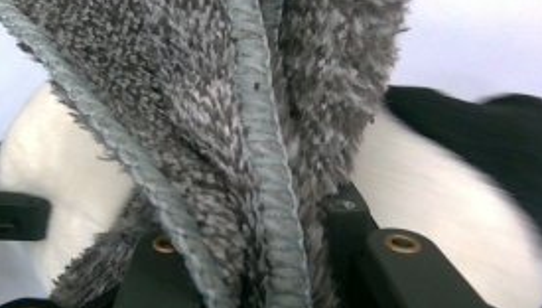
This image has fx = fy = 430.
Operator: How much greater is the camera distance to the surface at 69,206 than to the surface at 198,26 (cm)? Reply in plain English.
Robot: Subtracting the depth of the surface at 198,26 from that of the surface at 69,206 gives 10.3 centimetres.
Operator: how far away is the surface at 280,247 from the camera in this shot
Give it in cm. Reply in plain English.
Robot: Relative to the camera, the surface at 280,247 sits at a depth of 7.3 centimetres.
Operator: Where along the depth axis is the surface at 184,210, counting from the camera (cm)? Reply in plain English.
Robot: The surface at 184,210 appears at a camera distance of 7.5 centimetres.
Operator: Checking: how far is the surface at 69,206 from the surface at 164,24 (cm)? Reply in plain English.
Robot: From the surface at 69,206 to the surface at 164,24 it is 13.1 centimetres.
